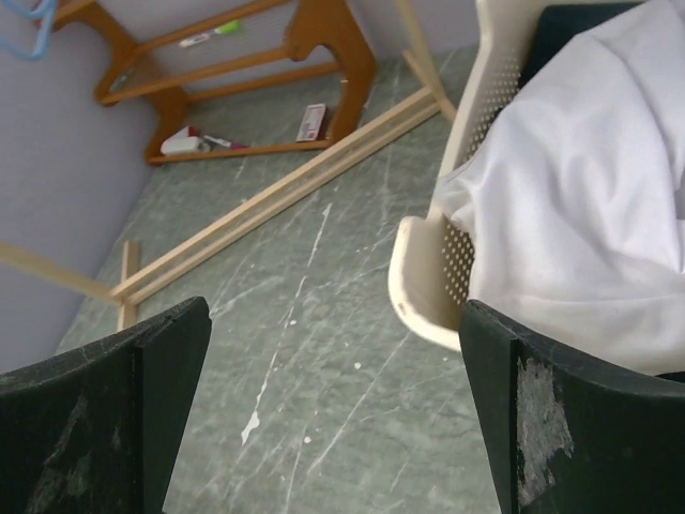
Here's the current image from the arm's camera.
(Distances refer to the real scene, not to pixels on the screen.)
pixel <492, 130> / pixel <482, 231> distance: 0.074 metres.
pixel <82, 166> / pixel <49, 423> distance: 0.892 metres.
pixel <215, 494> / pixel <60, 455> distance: 0.477 metres.
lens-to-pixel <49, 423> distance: 0.070 metres.
